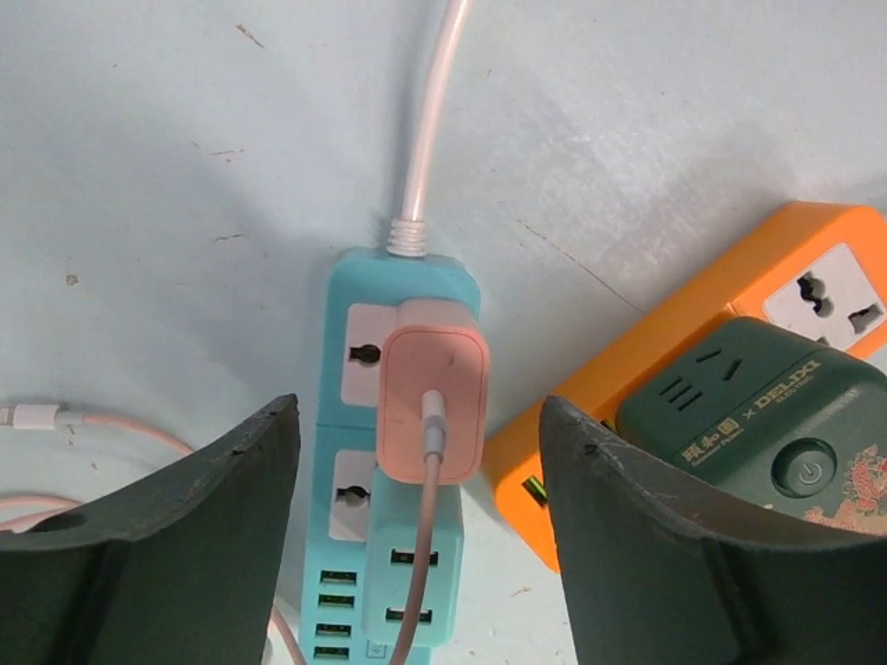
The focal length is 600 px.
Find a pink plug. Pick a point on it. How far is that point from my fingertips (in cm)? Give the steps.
Where the fingertips would meet: pixel (419, 409), depth ≈ 14.9 cm
Pink plug: pixel (435, 356), depth ≈ 15.0 cm
Ahead = object depth − fingertip depth = 15.0 − 14.9 = 0.1 cm
Right of the fingertips ≈ 0.4 cm
Down from the fingertips ≈ -1.3 cm
Distance = √(ahead² + right² + down²) = √(0.1² + 0.4² + (-1.3)²) = 1.4 cm
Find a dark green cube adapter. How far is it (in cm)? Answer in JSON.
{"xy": [769, 414], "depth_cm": 14.3}
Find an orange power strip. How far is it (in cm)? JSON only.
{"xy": [761, 266], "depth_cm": 19.6}
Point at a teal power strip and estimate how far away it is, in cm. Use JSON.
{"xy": [383, 280], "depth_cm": 18.5}
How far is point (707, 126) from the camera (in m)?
0.21
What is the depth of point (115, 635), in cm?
6.2
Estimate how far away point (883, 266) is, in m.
0.19
